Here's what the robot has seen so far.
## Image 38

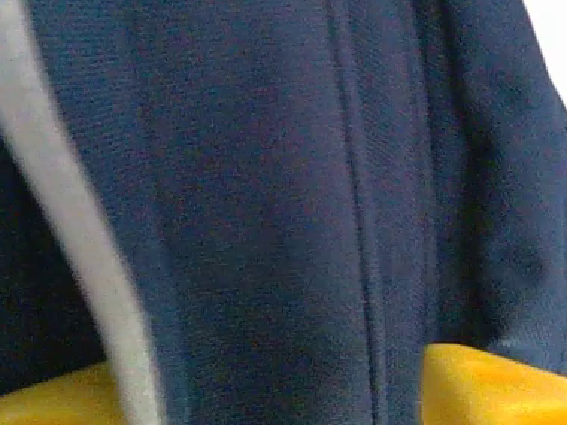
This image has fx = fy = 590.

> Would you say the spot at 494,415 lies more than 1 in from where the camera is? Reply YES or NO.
YES
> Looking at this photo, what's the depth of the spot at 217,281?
Close to 3.3 in.
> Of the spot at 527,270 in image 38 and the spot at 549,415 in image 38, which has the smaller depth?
The spot at 549,415 in image 38 is closer to the camera.
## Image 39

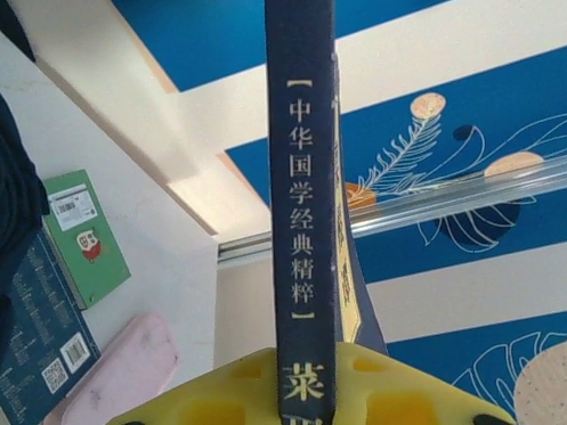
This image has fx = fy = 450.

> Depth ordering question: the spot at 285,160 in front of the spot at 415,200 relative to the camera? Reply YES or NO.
YES
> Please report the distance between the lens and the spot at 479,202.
I'd estimate 31.5 in.
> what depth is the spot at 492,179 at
The spot at 492,179 sits about 30.9 in away.
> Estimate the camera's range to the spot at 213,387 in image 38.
The camera is 3.3 in from the spot at 213,387 in image 38.
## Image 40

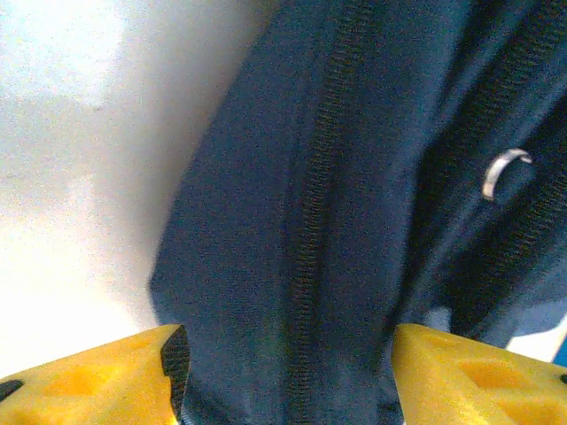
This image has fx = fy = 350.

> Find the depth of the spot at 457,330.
It's about 4.2 in away.
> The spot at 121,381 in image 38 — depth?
It's about 2.8 in away.
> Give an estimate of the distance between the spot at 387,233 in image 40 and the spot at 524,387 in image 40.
The distance is about 1.6 in.
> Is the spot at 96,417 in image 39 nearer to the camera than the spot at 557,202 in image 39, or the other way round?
That's the spot at 96,417 in image 39.
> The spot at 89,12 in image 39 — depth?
It's about 19.4 in away.
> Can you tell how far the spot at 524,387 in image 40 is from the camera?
That's 2.4 in.
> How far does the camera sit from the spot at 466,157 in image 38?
Roughly 5.3 in.
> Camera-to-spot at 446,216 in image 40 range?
Somewhere near 3.6 in.
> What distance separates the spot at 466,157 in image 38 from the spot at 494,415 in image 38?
Best guess: 2.9 in.
